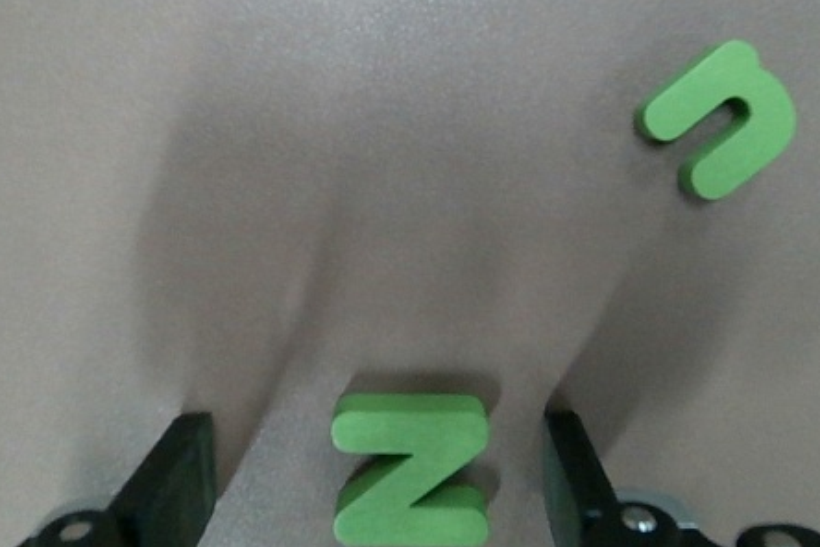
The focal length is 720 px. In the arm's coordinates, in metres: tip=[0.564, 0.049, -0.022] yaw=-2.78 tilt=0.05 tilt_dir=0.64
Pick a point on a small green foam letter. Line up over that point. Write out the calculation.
Small green foam letter: at (422, 437)
Where the gripper would land: (376, 436)
Error right in the image ≈ 0.012 m
Error up in the image ≈ 0.012 m
Image right, in the arm's axes = (cos(yaw), sin(yaw)) = (cos(-2.78), sin(-2.78)) = (-0.935, -0.354)
Image up, in the arm's axes = (-sin(yaw), cos(yaw)) = (0.354, -0.935)
Move = error right * image right + error up * image up = 0.012 * (-0.935, -0.354) + 0.012 * (0.354, -0.935) = (-0.007, -0.015) m
Goal = tip + move = (0.564, 0.049) + (-0.007, -0.015) = (0.557, 0.034) m
Length of the move = sqrt((-0.007)^2 + (-0.015)^2) = 0.017 m
Lined up already (within 0.02 m)? 0.017 < 0.02, so yes
